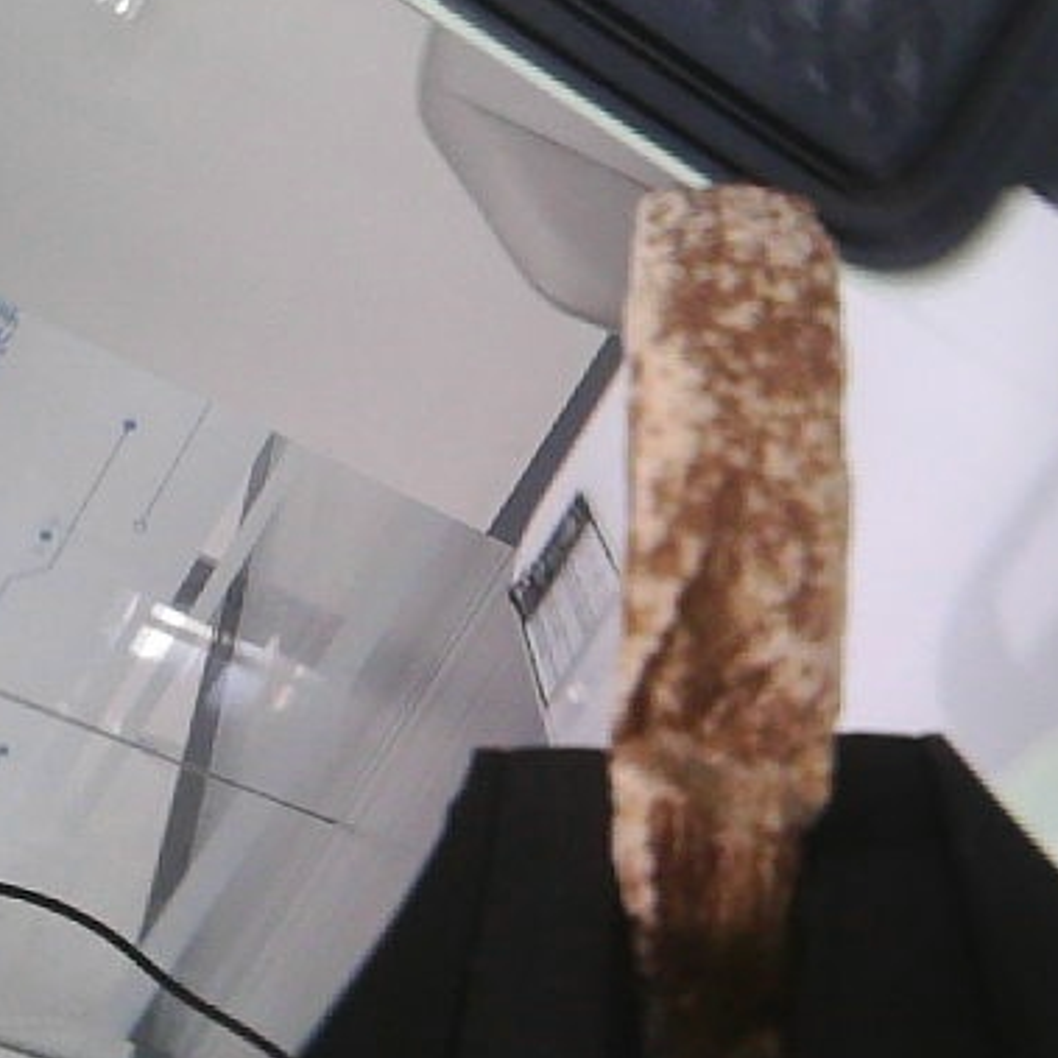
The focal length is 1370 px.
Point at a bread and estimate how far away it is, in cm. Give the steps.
Location: (735, 347)
Opposite edges: (620, 676), (838, 683)
Apparent size = sqrt((838 - 620)^2 + (683 - 676)^2) = 218 px
Physical size: about 1.4 cm
Depth = focal length * physical size / apparent size = 1370 * 1.4 / 218 = 8.8 cm
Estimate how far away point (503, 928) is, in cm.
8.7
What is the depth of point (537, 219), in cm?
101.1
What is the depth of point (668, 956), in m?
0.09
